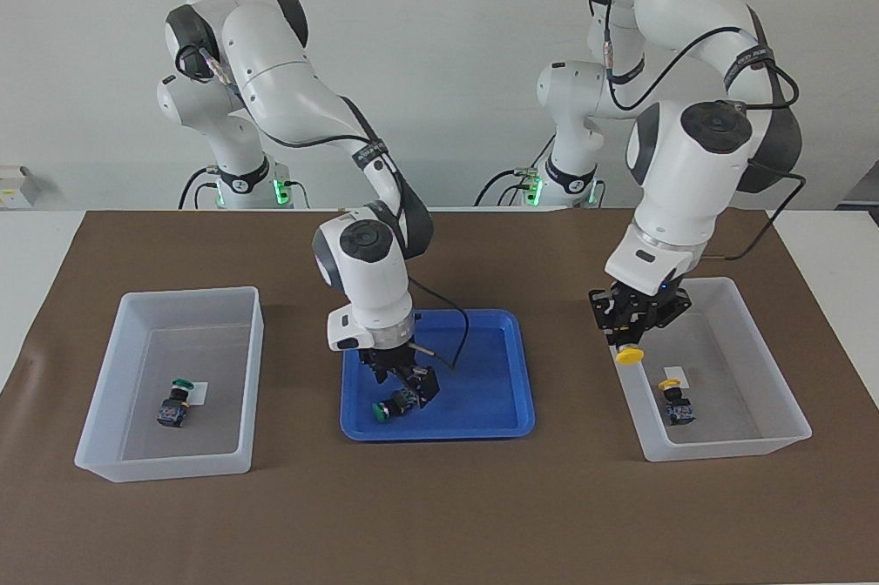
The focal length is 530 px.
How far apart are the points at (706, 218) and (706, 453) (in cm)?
50.9
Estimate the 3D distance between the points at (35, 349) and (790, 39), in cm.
212.6
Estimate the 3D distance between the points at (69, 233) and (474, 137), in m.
1.250
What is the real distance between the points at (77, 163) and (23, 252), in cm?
87.1
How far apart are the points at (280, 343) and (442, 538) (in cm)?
46.3
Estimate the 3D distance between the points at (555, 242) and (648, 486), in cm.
55.1
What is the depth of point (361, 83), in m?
1.658
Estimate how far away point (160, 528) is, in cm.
82.3
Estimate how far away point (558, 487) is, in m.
0.875
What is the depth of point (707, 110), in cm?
53.9
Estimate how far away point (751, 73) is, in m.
0.643
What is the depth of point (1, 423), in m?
0.911
